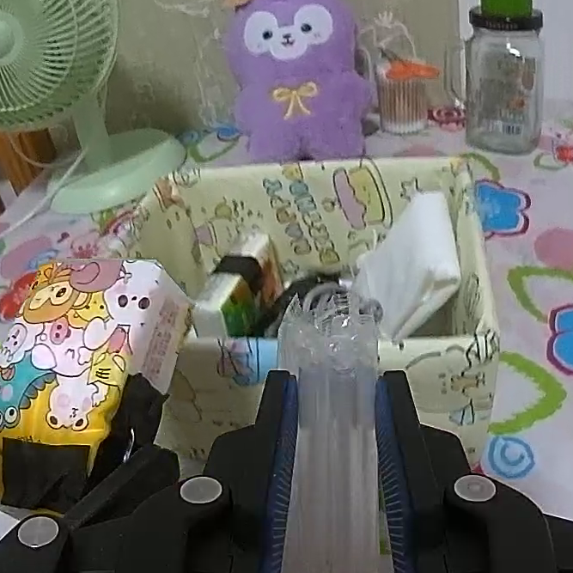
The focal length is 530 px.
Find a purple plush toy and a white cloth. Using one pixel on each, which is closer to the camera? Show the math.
Purple plush toy: pixel (292, 44), depth: about 48.5 cm
White cloth: pixel (411, 272), depth: about 25.7 cm
Depths: 25.7 < 48.5
Closer: white cloth
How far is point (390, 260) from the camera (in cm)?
28.4
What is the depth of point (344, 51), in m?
0.50
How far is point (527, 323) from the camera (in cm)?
31.9
